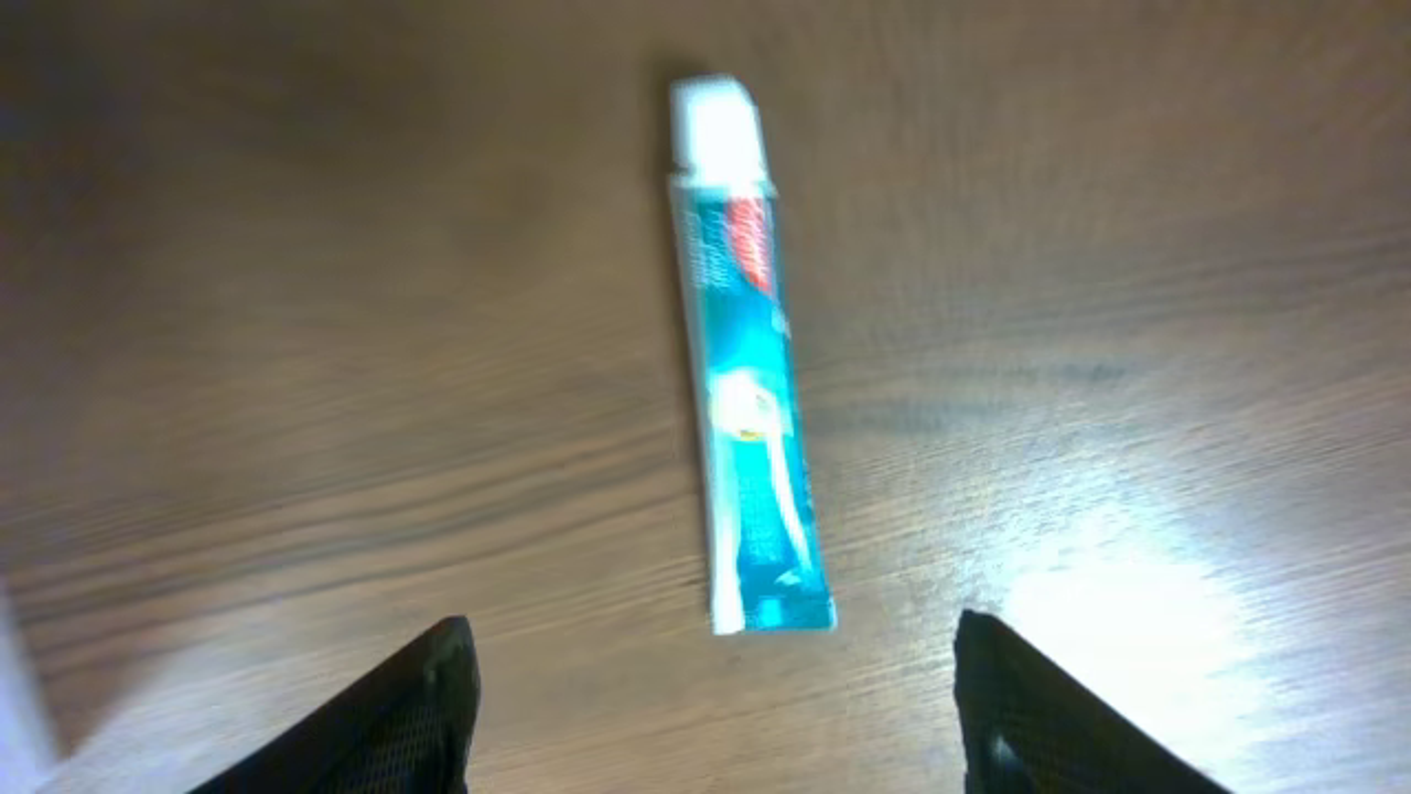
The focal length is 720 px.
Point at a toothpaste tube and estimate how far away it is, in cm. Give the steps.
Pixel: (772, 596)
Edges: (721, 77), (774, 628)
Size in pixels = sqrt((774 - 721)^2 + (628 - 77)^2) = 554 px
Actual size ≈ 15.5 cm
Distance from the camera = focal length * actual size / size in pixels = 720 * 15.5 / 554 = 20.1 cm
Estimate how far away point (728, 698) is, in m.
0.23
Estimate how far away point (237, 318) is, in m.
0.21
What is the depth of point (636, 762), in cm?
23.4
